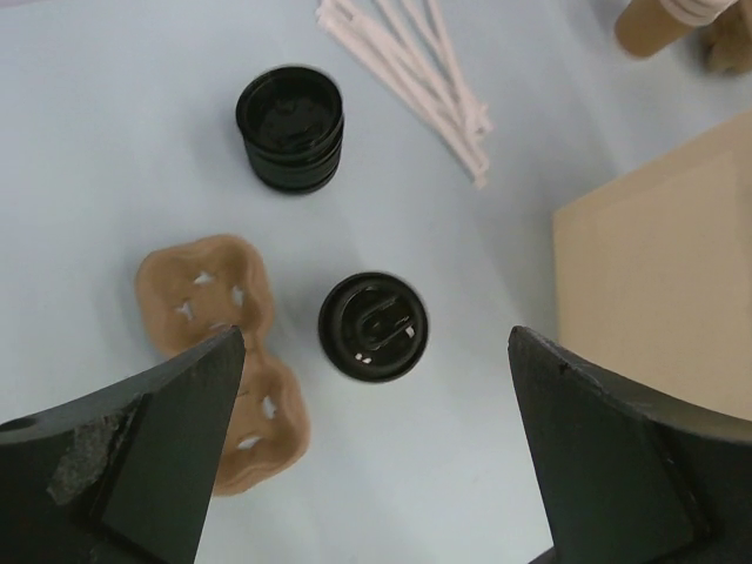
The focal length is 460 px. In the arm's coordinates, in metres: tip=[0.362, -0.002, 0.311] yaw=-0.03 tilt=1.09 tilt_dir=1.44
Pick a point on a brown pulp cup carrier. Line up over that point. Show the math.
Brown pulp cup carrier: pixel (202, 287)
Going straight down, the gripper lands at: (328, 363)
Offset right in the picture ≈ -0.112 m
Offset up in the picture ≈ 0.073 m
Picture right, in the arm's axes = (cos(yaw), sin(yaw)) = (cos(-0.03), sin(-0.03)) = (1.000, -0.030)
Picture up, in the arm's axes = (-sin(yaw), cos(yaw)) = (0.030, 1.000)
Move = offset right * picture right + offset up * picture up = -0.112 * (1.000, -0.030) + 0.073 * (0.030, 1.000) = (-0.110, 0.076) m
New position = tip + move = (0.362, -0.002) + (-0.110, 0.076) = (0.252, 0.074) m
Length of the move = sqrt((-0.110)^2 + 0.076^2) = 0.134 m
Lined up already (within 0.02 m)? 0.134 >= 0.02, so no
